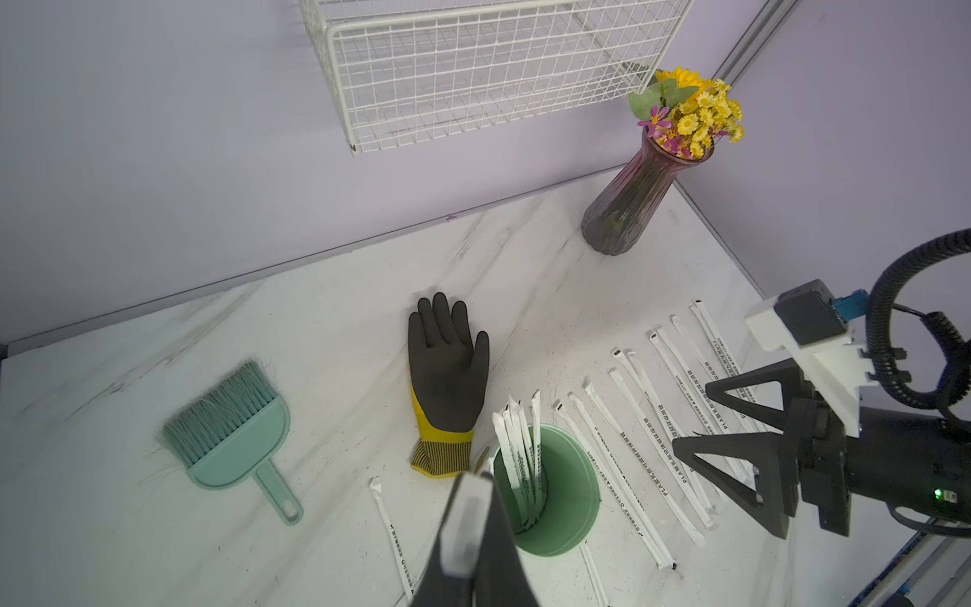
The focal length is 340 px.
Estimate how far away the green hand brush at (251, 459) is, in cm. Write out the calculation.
Real size ≈ 18.9 cm
Edges: (204, 396), (297, 522)
Size in the image = √((297 - 204)² + (522 - 396)²) = 157 px
Depth = focal length · real size / size in the image = 340 · 18.9 / 157 = 40.9 cm
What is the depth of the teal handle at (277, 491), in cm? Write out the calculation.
Real size ≈ 7.8 cm
Edges: (259, 465), (298, 521)
Size in the image = √((298 - 259)² + (521 - 465)²) = 68 px
Depth = focal length · real size / size in the image = 340 · 7.8 / 68 = 39.0 cm
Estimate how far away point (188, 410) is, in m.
0.423
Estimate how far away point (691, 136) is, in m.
0.428
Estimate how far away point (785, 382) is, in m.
0.299
